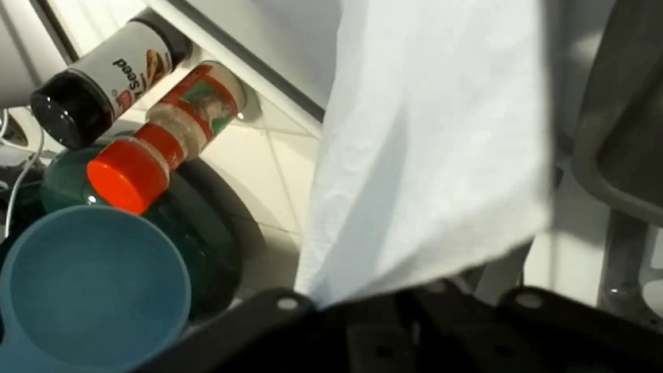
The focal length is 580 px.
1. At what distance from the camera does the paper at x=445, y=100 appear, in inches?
5.2
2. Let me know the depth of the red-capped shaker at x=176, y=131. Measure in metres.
0.363
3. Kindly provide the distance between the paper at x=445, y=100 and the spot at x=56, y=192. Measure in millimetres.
455
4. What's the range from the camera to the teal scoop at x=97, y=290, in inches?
8.6
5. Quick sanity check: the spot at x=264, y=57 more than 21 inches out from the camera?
No.
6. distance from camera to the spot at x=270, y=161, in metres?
0.446
